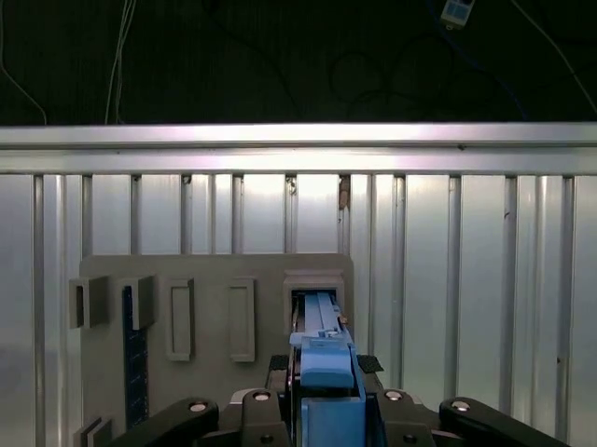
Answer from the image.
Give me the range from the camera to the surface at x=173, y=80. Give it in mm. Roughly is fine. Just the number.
1101
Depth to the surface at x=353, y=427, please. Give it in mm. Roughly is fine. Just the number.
113
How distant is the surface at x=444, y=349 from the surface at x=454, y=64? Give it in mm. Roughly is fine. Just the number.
1008
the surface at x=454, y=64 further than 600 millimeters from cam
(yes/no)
yes
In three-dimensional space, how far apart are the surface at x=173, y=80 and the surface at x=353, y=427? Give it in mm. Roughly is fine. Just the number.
1176
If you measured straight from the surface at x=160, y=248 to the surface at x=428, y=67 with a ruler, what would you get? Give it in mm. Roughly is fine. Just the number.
1018
